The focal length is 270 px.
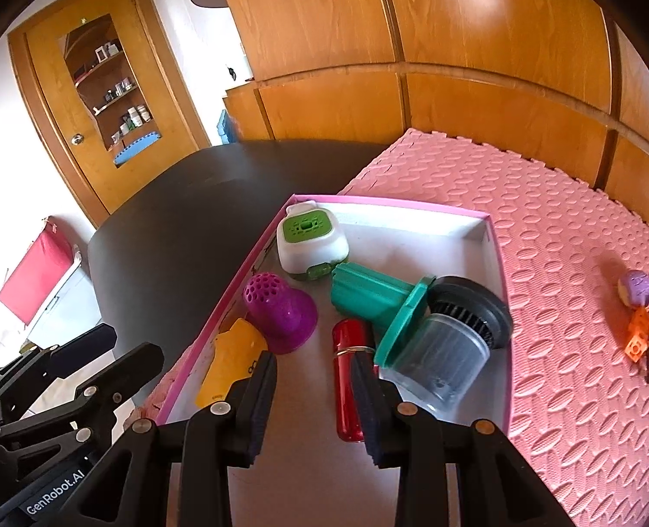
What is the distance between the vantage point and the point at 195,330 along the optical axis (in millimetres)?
221

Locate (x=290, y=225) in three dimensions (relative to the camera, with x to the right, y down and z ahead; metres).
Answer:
(-0.026, -0.029, 0.201)

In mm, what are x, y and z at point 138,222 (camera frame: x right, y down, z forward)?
(-425, -104, 502)

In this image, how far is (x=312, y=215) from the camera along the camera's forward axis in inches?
8.08

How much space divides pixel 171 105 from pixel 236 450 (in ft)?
6.703

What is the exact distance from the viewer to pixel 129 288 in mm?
324

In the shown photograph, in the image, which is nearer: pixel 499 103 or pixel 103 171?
pixel 499 103

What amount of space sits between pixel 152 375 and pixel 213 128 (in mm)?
1940

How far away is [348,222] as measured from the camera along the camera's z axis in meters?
0.255

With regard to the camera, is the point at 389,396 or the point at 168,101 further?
the point at 168,101

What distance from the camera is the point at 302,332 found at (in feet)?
0.575

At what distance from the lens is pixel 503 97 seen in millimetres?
290

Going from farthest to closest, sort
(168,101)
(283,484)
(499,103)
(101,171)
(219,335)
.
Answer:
1. (168,101)
2. (101,171)
3. (499,103)
4. (219,335)
5. (283,484)

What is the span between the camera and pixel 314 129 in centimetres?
57.6

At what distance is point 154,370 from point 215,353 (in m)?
0.047

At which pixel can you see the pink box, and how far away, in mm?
(499, 262), 163 mm

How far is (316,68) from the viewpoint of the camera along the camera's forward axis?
44.9 cm

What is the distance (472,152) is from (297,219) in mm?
319
